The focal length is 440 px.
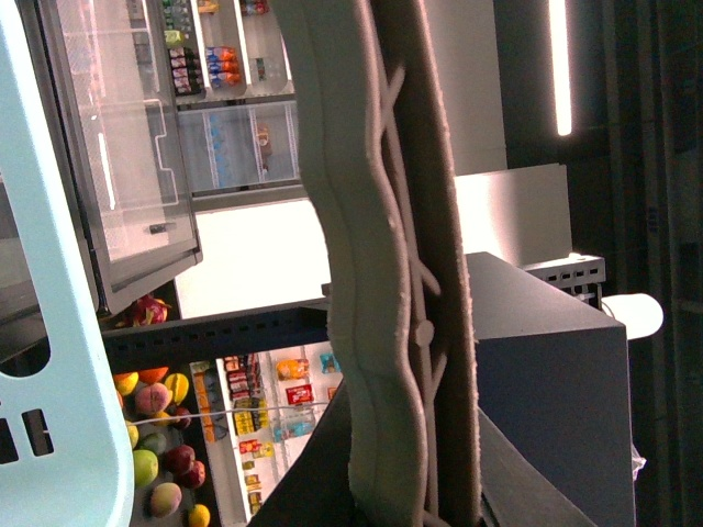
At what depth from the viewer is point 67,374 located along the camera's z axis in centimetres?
20.7

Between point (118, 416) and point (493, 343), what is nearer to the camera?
point (118, 416)

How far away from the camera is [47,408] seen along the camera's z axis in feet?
0.674

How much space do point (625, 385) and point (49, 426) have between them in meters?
0.335

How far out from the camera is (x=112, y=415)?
218 mm

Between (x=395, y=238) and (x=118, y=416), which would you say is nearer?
(x=395, y=238)

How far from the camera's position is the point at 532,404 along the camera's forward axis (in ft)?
0.933

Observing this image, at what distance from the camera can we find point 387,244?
0.202 ft

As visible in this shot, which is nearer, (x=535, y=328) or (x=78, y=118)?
(x=535, y=328)

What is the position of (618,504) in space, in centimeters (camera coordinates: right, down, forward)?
(18.2, 16.1, 29.4)

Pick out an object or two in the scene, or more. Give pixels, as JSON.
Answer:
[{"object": "lemon", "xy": [198, 515]}]

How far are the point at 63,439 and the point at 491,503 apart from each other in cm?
22.3

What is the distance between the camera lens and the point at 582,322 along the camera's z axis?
0.966 feet

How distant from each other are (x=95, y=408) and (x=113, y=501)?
1.78 inches

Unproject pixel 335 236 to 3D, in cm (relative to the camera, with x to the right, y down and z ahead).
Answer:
(-0.2, -0.5, 6.6)

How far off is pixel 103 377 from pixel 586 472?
0.991ft

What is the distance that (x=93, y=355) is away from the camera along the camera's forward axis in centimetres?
21.2

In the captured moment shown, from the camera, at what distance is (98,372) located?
0.698ft
